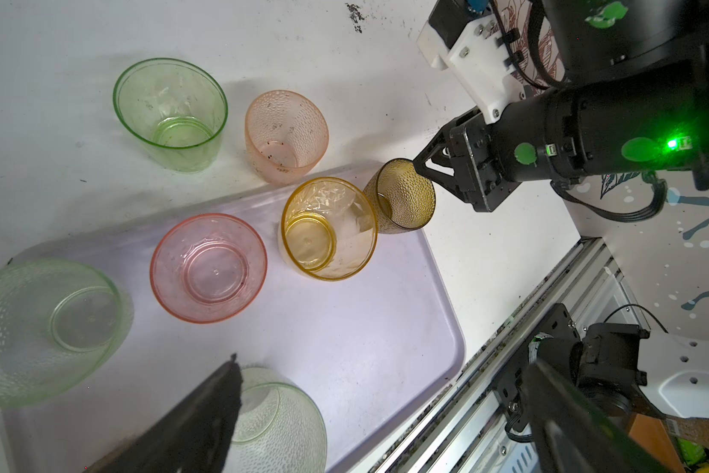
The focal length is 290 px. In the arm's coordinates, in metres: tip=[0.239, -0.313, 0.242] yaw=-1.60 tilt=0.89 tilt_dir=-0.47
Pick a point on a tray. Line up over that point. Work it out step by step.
Tray: pixel (364, 338)
Going straight down, the gripper lands at: (271, 332)
Error right in the image ≈ 0.100 m
Error up in the image ≈ -0.008 m
Image right, in the arm's axes = (cos(yaw), sin(yaw)) = (cos(-1.60), sin(-1.60)) = (-0.029, -1.000)
Image up, in the arm's axes = (-sin(yaw), cos(yaw)) = (1.000, -0.029)
Move = error right * image right + error up * image up = 0.100 * (-0.029, -1.000) + (-0.008) * (1.000, -0.029) = (-0.011, -0.100) m
New position = tip + move = (0.239, -0.313) + (-0.011, -0.100) = (0.228, -0.413) m
Distance to move = sqrt((-0.011)^2 + (-0.100)^2) = 0.101 m
Lined up before the move (within 0.02 m)? 0.101 >= 0.02, so no
